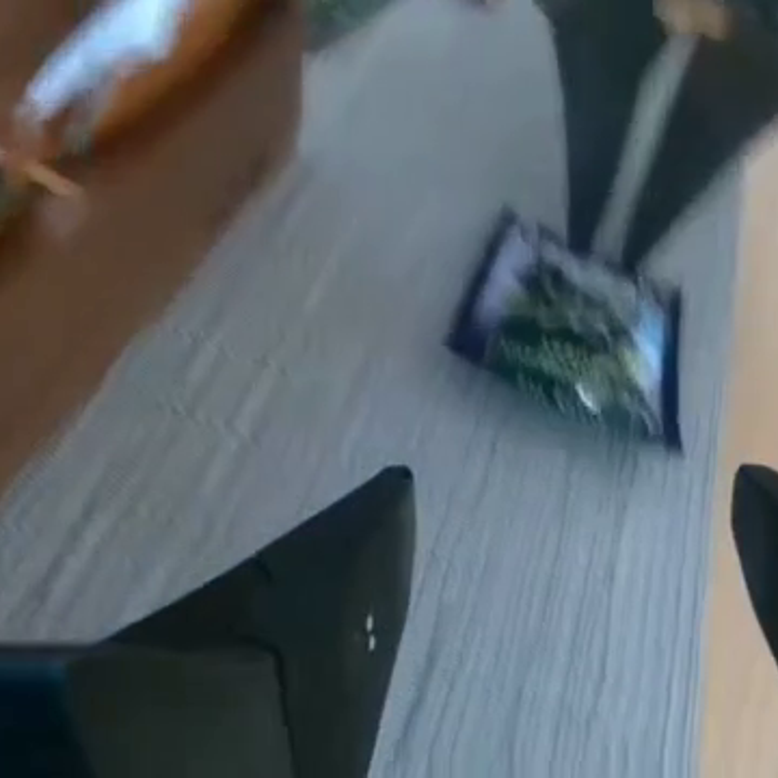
- width of the dark tea sachet seen at (567,325)?
- 6.7 cm
